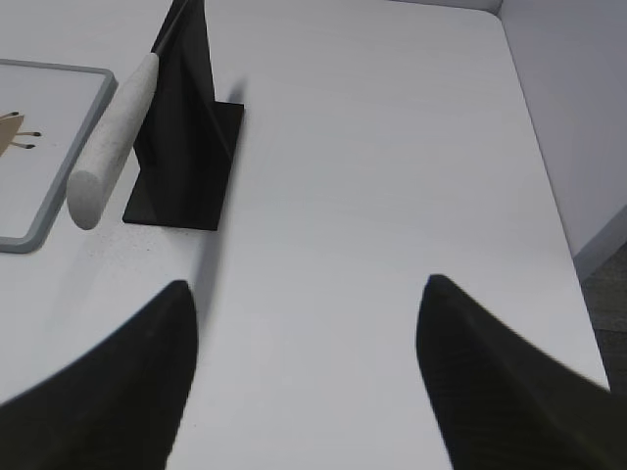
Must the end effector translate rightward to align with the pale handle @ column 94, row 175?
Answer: No
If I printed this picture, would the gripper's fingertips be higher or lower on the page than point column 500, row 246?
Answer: Lower
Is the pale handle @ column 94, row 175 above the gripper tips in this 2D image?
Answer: Yes
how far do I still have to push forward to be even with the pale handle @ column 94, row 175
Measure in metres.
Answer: About 0.129 metres
